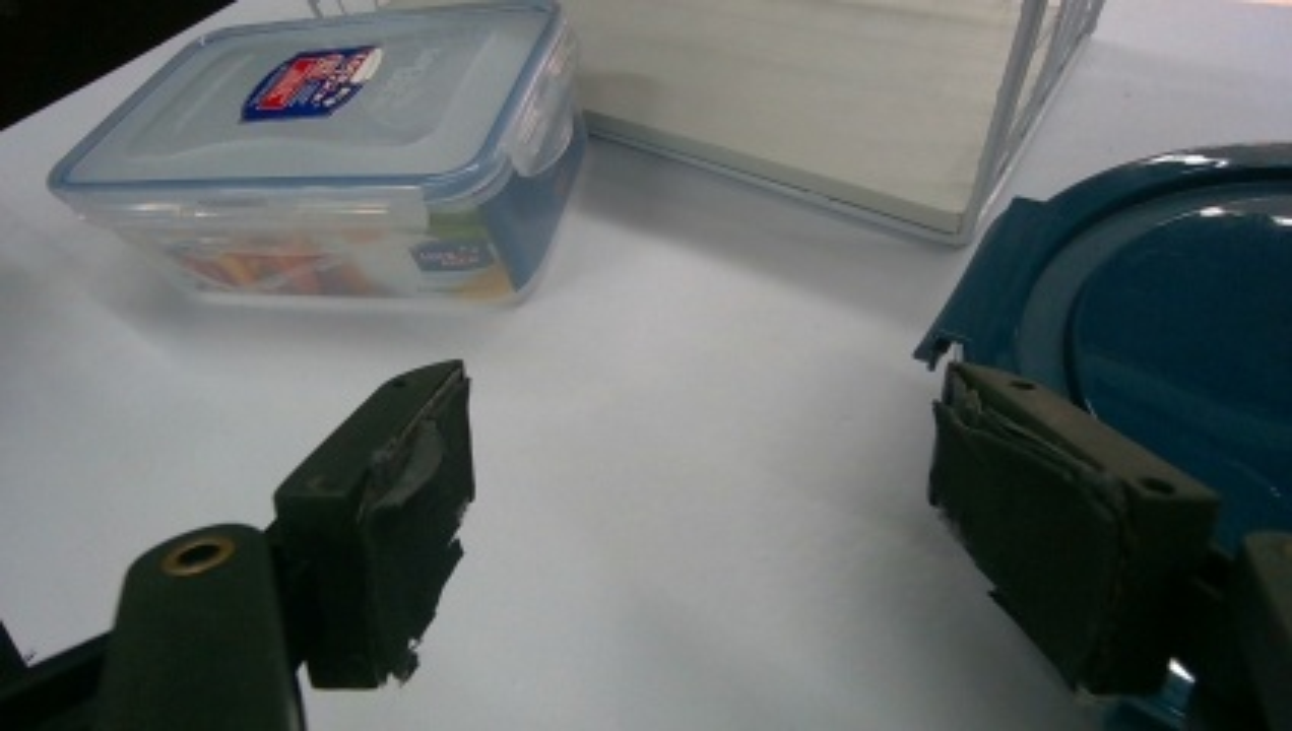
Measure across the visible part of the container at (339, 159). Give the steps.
Actual size ≈ 20.4 cm
Edge pixels: (71, 152), (580, 152)
Size in the image = 580 − 71 = 509 px
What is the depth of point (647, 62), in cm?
33.3
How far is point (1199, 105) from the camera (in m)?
0.269
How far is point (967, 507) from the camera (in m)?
0.090
